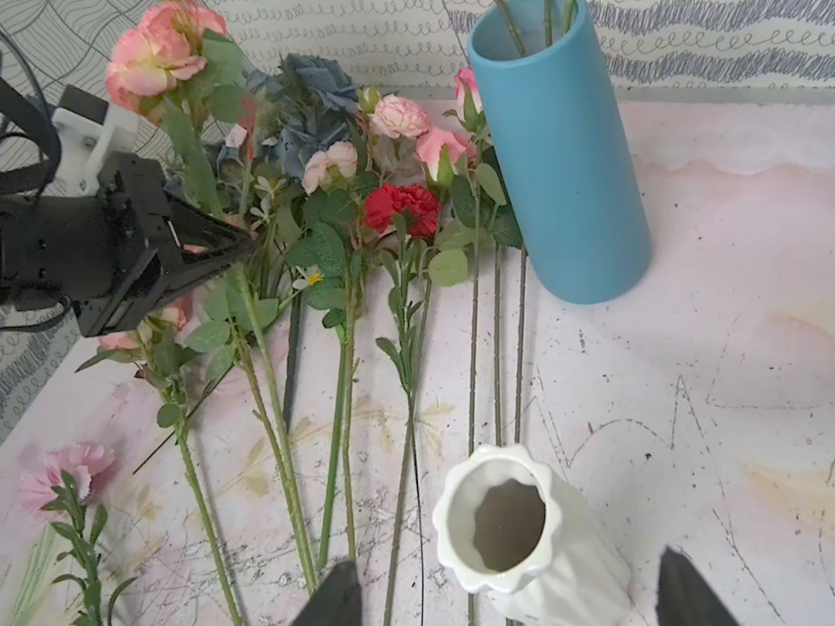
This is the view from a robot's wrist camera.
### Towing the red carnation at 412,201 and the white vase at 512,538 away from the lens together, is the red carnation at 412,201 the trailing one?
no

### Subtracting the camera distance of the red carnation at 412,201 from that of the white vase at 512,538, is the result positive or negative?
negative

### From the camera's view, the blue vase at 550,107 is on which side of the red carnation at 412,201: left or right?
right

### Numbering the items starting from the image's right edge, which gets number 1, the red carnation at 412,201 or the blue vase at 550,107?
the blue vase

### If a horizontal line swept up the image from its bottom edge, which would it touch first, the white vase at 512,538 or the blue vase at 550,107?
the white vase

